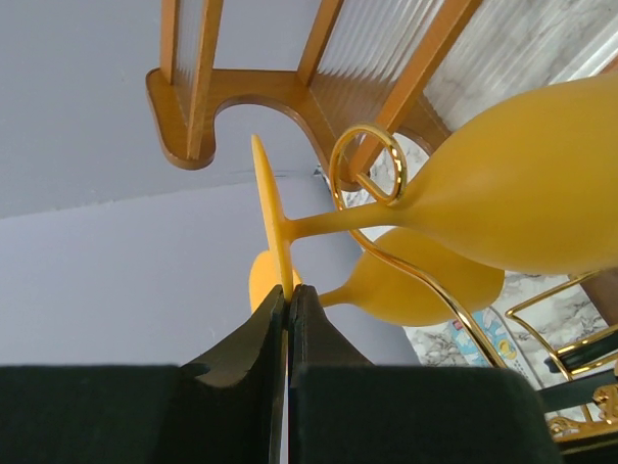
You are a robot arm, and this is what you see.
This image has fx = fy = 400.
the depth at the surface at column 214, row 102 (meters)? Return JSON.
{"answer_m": 0.349}
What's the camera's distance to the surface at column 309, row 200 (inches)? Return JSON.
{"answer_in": 28.7}
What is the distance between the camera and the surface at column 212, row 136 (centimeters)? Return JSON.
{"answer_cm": 33.0}
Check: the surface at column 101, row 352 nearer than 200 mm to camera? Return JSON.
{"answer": false}
